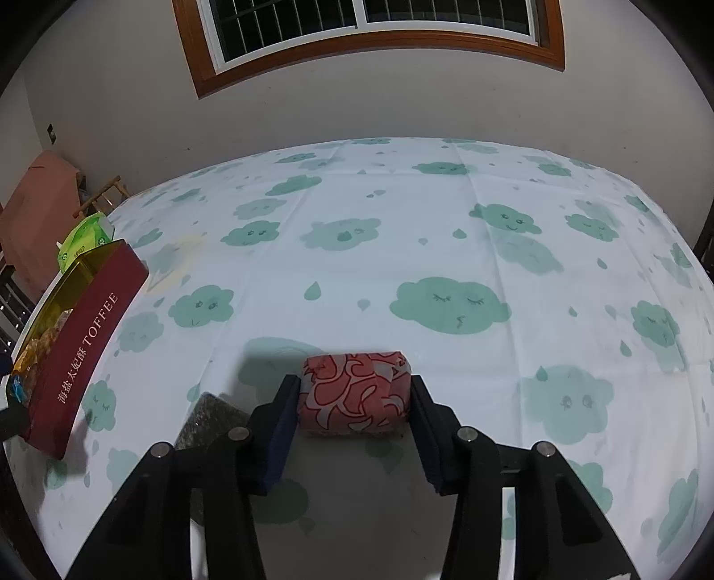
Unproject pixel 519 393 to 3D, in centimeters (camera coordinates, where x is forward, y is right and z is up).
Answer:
(11.4, 8.4, -4.3)

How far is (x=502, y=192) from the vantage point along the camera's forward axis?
9.23 inches

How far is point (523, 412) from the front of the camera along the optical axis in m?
0.107

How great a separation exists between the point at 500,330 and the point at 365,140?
390mm

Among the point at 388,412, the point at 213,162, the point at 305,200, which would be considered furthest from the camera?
the point at 213,162

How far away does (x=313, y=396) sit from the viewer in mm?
100

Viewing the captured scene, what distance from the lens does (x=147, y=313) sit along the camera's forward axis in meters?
0.197

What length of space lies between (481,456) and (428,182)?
26.8 cm

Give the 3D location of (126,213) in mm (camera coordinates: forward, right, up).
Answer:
(449, -526, 221)

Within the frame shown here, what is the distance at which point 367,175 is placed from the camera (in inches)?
11.34

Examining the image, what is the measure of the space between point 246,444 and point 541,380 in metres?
0.137

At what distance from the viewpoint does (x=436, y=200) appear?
234 mm

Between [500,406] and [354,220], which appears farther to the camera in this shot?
[354,220]

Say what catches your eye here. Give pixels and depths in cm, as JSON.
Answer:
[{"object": "red-and-white patterned wrapper", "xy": [356, 393], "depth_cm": 9.9}]

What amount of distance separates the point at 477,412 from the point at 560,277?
4.81 inches

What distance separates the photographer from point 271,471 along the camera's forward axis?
2.55 inches

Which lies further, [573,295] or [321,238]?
[321,238]

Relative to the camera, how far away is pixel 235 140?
100.5 cm
